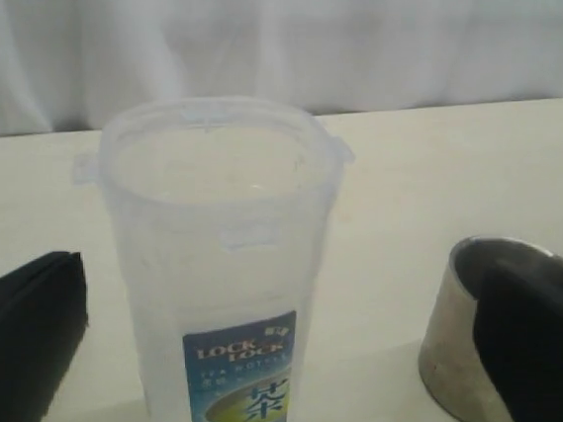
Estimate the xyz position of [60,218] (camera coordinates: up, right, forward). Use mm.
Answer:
(-6, -175, 392)

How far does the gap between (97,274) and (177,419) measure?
181 millimetres

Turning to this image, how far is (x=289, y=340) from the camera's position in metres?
0.177

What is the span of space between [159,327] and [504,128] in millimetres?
555

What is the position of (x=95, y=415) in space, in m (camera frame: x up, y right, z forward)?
(-0.104, -0.095, 0.259)

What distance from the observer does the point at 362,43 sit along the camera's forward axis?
22.05 inches

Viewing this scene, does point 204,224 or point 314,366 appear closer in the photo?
point 204,224

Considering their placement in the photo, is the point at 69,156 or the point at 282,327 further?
the point at 69,156

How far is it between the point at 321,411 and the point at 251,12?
0.395 metres

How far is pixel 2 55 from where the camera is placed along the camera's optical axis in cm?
45.1

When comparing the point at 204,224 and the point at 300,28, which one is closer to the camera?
the point at 204,224

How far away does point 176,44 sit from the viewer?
1.634ft

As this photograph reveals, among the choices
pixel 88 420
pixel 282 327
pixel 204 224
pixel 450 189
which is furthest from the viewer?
pixel 450 189

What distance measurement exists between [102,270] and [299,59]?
1.073 ft

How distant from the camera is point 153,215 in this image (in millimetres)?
136

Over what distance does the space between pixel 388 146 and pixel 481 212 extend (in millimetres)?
138

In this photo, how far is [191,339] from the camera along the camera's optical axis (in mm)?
161

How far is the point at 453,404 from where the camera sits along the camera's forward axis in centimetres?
26.6

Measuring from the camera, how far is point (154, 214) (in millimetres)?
136

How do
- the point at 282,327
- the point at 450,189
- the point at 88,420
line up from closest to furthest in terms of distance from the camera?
the point at 282,327, the point at 88,420, the point at 450,189

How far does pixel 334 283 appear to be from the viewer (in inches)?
13.80

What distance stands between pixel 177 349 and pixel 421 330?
0.201 meters

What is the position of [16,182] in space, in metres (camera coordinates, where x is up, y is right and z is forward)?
(0.025, -0.231, 0.431)
